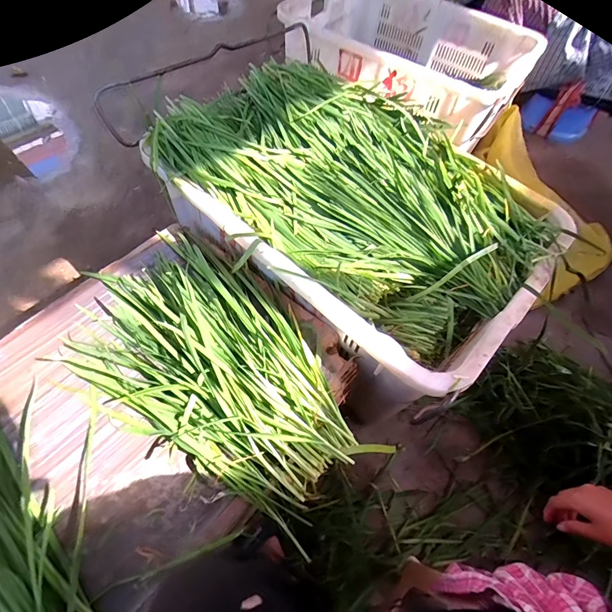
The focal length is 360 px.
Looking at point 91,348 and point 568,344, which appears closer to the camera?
point 91,348

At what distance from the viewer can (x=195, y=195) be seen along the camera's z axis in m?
0.591

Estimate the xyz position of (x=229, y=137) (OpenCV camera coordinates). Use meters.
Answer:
(-0.129, -0.284, 0.613)

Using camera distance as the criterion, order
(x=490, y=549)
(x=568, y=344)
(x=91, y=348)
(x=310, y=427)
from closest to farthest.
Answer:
(x=310, y=427)
(x=91, y=348)
(x=490, y=549)
(x=568, y=344)

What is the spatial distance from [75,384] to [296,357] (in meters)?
0.298

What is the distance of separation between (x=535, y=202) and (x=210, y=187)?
21.79 inches

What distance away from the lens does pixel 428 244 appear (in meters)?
0.589

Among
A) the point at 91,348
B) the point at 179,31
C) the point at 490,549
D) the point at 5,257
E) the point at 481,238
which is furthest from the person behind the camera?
the point at 179,31

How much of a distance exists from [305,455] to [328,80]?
0.729 meters

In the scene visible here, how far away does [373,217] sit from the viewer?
1.987 feet

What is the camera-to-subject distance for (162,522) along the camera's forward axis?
0.412 meters

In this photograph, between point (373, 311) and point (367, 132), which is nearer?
point (373, 311)

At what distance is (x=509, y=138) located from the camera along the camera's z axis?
1076 millimetres

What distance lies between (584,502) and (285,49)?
1244mm

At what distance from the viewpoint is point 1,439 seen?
45.0cm

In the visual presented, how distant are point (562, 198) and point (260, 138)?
34.80 inches

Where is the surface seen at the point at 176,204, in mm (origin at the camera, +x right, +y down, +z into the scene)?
(-257, -203, 725)

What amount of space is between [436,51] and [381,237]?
1004mm

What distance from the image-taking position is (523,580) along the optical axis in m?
0.321

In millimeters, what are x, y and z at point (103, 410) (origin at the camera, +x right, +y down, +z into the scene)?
(-262, 135, 471)

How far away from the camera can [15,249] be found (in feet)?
3.101

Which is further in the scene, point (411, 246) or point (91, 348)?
point (411, 246)

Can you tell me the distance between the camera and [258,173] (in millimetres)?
613
